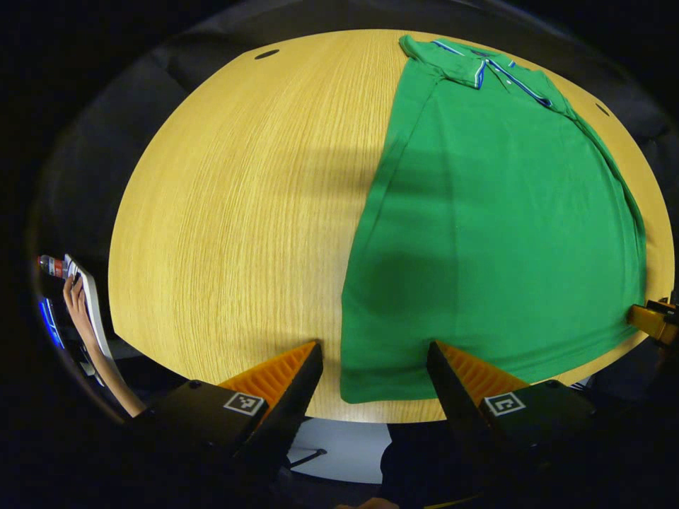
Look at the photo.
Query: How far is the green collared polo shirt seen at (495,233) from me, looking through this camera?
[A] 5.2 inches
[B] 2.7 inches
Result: A
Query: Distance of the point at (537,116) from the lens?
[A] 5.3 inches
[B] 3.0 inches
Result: A
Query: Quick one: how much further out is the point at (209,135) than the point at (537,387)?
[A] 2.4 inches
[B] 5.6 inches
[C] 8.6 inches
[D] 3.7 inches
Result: B
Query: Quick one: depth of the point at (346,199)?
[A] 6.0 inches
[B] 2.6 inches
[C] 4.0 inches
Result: A
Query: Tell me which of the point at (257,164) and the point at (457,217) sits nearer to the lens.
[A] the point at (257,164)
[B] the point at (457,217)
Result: B
